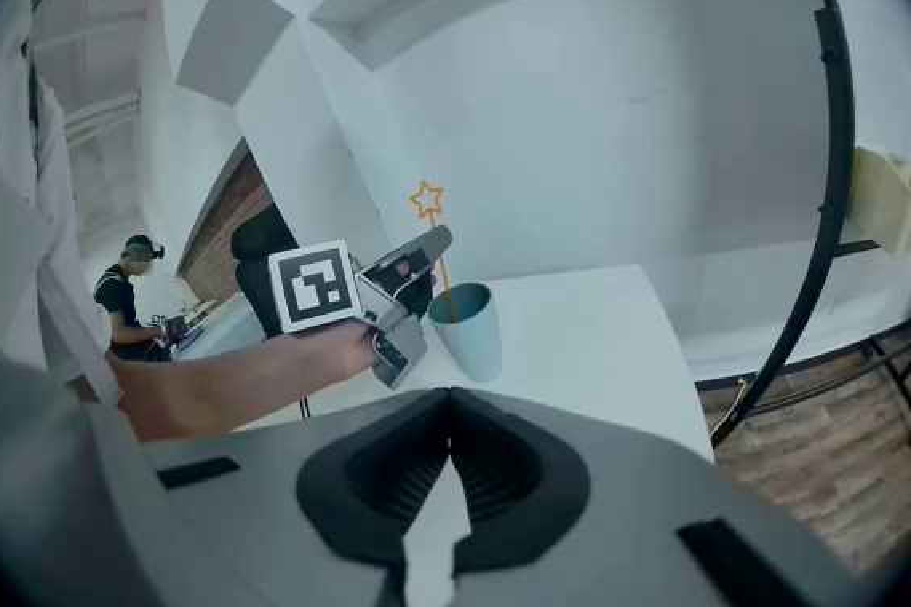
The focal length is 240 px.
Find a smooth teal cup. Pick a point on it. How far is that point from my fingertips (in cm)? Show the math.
Where the fingertips would meet: at (435, 388), depth ≈ 10.7 cm
Smooth teal cup: at (470, 331), depth ≈ 25.9 cm
Forward = object depth - fingertip depth = 25.9 - 10.7 = 15.2 cm
Right of the fingertips ≈ 2.9 cm
Down from the fingertips ≈ 0.9 cm
Distance = √(forward² + right² + down²) = √(15.2² + 2.9² + 0.9²) = 15.5 cm
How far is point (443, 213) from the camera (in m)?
0.679
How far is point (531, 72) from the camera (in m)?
0.412
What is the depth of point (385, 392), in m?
0.356
